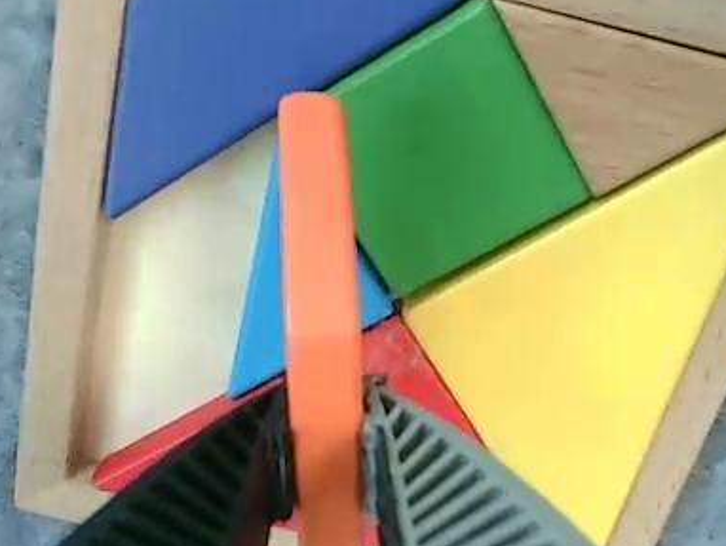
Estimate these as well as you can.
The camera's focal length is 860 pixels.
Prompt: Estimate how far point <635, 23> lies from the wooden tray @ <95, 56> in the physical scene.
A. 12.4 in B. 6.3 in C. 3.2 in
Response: C

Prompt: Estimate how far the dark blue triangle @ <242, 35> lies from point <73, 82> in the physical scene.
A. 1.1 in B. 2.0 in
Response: A

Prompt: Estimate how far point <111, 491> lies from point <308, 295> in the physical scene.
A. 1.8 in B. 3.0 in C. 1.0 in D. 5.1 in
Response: B

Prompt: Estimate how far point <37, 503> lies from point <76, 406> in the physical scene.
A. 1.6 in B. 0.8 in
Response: B

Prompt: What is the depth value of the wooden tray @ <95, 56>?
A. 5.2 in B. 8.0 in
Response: A

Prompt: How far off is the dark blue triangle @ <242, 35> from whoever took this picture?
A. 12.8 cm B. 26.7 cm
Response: A

